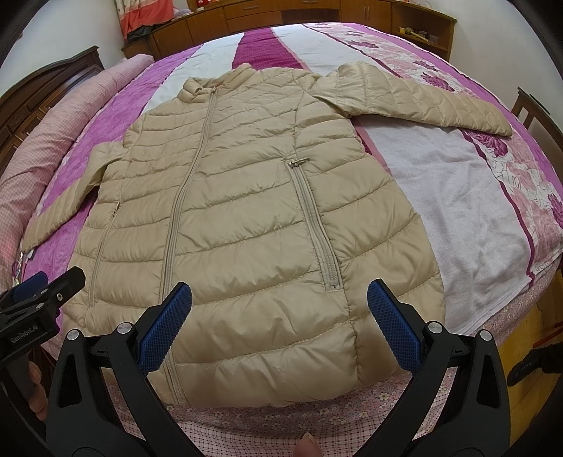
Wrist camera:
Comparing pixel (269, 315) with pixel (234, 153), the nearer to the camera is pixel (269, 315).
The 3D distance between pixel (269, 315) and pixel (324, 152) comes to 17 cm.
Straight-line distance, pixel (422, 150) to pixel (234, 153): 25 cm.
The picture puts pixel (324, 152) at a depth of 22 cm.
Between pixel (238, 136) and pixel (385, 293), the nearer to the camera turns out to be pixel (385, 293).
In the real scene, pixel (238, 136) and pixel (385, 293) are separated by 25 cm, point to point.
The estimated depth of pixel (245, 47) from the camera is 64 cm.
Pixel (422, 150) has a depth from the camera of 23 cm.
